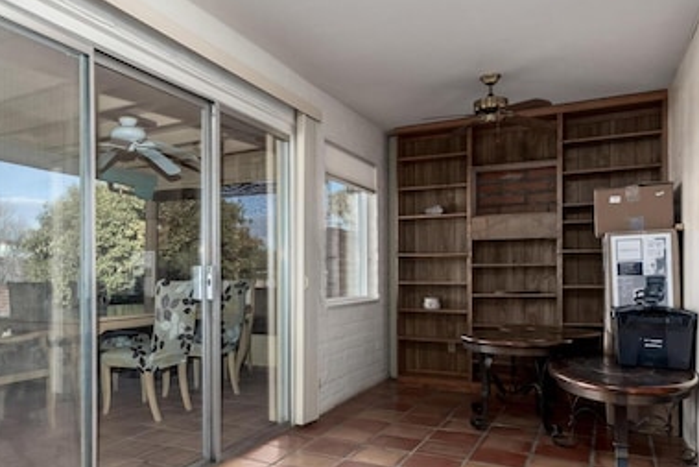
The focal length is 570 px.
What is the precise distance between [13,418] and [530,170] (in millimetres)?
5041

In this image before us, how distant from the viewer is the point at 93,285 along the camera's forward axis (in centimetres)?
237

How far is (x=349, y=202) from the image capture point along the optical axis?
5.50m

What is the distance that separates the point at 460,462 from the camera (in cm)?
350

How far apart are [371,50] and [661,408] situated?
3395 millimetres

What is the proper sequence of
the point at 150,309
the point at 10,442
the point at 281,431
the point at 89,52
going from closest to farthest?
the point at 10,442 < the point at 89,52 < the point at 150,309 < the point at 281,431

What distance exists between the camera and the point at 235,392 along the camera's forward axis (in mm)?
3580

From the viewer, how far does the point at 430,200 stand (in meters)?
6.17

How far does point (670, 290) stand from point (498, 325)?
1462mm

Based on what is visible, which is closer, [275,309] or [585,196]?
[275,309]

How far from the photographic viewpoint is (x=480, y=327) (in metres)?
5.23

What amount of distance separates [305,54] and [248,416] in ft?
8.10

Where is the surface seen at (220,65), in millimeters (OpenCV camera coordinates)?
(-748, -954, 3253)

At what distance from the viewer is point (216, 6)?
10.3 ft

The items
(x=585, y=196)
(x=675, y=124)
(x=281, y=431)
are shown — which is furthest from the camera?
(x=585, y=196)

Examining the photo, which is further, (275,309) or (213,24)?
(275,309)

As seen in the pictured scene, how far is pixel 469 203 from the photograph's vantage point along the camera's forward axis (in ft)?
18.9

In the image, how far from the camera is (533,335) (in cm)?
458

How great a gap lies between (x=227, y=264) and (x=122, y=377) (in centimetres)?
105

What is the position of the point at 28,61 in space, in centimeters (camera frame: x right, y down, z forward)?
(-129, -69, 216)

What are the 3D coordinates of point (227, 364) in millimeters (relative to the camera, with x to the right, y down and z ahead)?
(-776, 831, 3506)

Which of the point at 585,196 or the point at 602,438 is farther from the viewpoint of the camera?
the point at 585,196

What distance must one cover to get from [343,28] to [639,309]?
2531 millimetres
